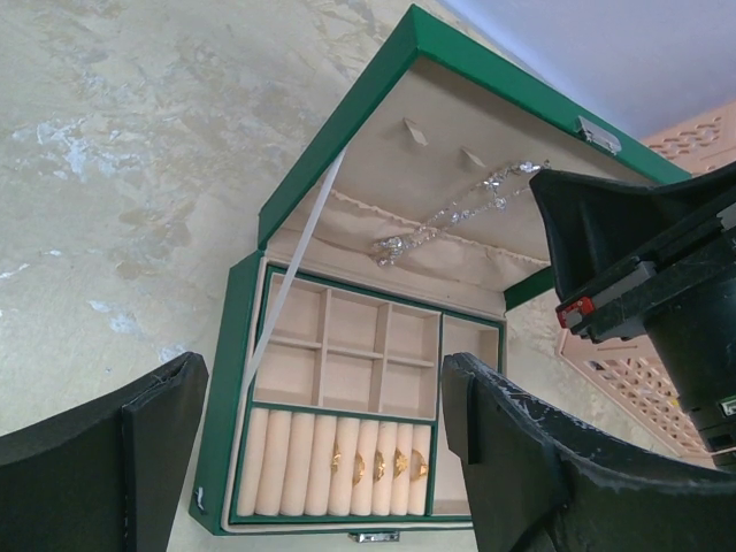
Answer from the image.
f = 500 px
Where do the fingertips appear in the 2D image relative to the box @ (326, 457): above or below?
The fingertips appear above the box @ (326, 457) in the 2D image.
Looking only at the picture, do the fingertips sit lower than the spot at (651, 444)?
No.
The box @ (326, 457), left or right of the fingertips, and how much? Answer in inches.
0.5 in left, more or less.
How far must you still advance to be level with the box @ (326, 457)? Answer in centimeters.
Around 5.0 cm to go.
